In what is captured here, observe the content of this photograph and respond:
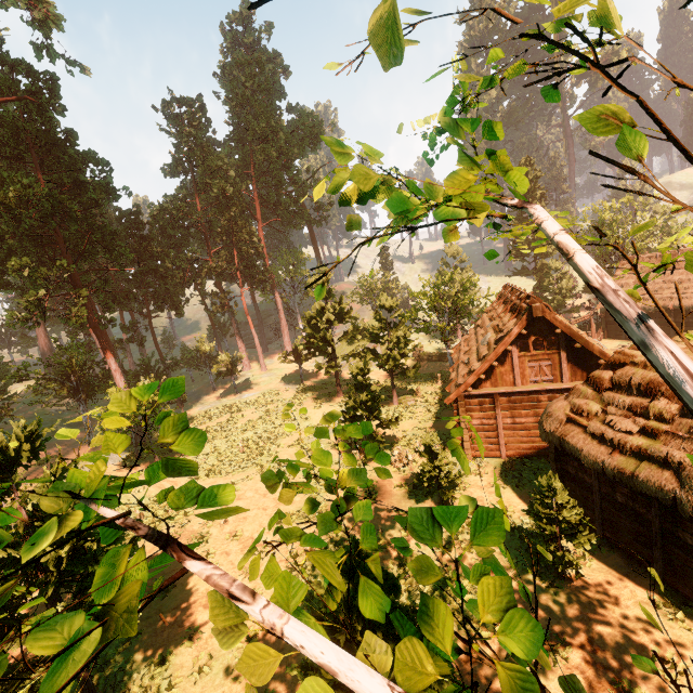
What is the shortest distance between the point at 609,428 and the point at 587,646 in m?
6.07

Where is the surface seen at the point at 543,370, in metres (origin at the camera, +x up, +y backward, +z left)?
(-1.20, -17.05, -9.67)

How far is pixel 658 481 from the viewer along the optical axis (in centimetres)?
923

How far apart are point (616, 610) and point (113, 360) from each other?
31835 millimetres

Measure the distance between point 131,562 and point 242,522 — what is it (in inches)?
682

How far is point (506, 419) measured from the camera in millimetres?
17734

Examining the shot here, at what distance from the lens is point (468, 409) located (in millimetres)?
18250

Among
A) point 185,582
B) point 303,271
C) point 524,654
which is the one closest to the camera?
point 524,654

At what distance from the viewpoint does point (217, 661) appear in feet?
35.1

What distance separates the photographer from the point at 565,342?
16.4 metres

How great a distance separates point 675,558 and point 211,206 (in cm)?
5305

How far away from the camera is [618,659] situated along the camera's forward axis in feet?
29.3

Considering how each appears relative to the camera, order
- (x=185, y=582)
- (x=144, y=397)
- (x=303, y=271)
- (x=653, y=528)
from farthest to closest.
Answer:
1. (x=303, y=271)
2. (x=185, y=582)
3. (x=653, y=528)
4. (x=144, y=397)

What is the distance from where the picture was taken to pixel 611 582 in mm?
10852

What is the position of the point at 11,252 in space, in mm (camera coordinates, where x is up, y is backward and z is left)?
(7374, -27281, 26386)

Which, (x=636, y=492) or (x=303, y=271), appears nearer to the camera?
(x=636, y=492)

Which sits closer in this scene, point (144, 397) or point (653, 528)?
point (144, 397)

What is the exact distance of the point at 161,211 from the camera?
41.1 metres

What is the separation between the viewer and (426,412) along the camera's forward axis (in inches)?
1021

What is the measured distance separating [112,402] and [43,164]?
121 feet

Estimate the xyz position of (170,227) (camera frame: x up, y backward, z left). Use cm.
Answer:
(1498, -4378, 2223)

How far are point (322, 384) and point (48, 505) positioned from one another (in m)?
36.9

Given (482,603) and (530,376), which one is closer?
(482,603)
